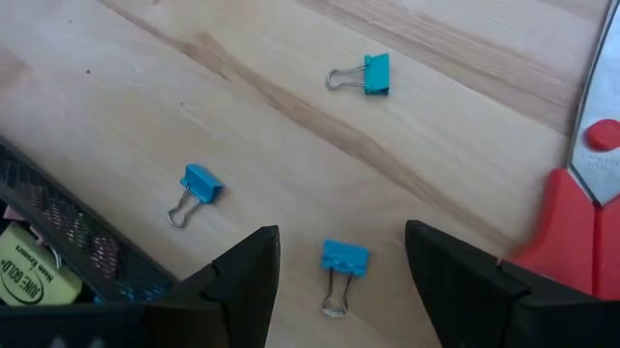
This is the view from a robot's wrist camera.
Would the blue clip at (201,184) sit on the right once the photo is rotated through 180 degrees?
yes
From the wrist camera's view, which side of the blue clip at (201,184) faces away from the gripper: left or right?
left
